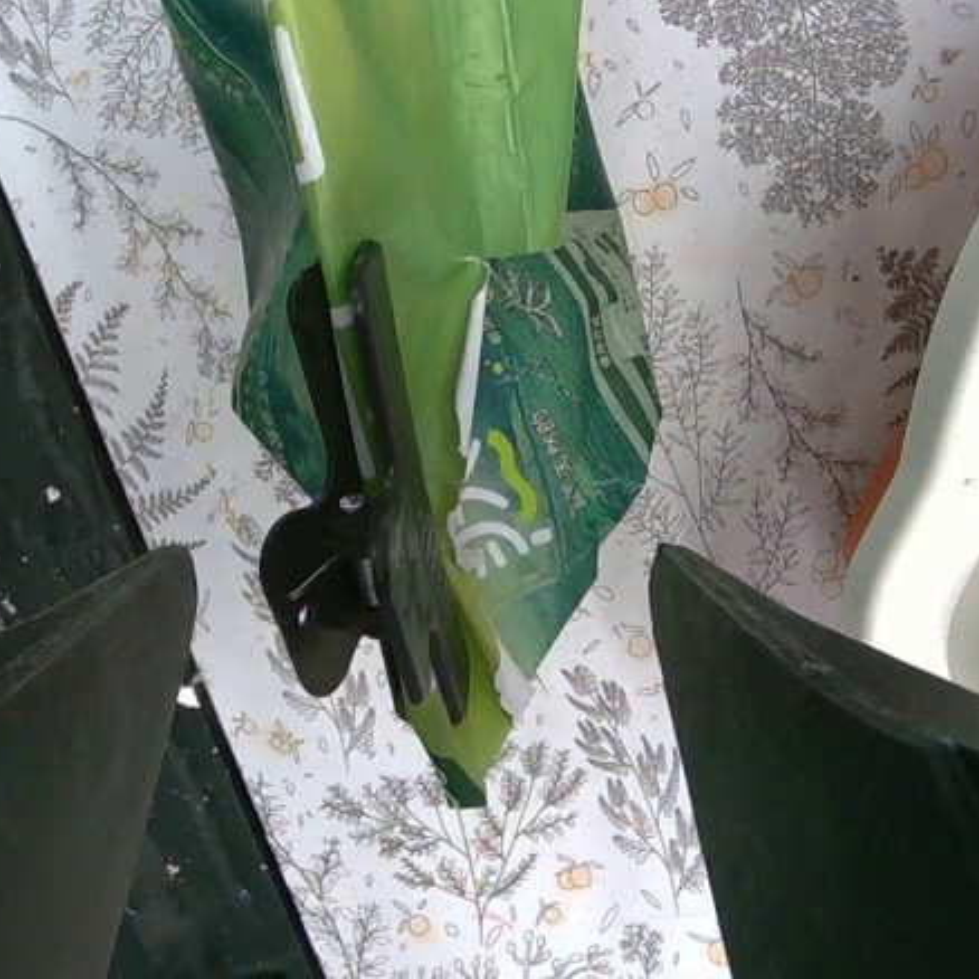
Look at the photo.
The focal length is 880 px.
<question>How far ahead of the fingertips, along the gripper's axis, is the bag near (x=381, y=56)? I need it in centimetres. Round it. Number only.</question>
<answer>7</answer>
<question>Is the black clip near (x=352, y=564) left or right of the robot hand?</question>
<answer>left</answer>
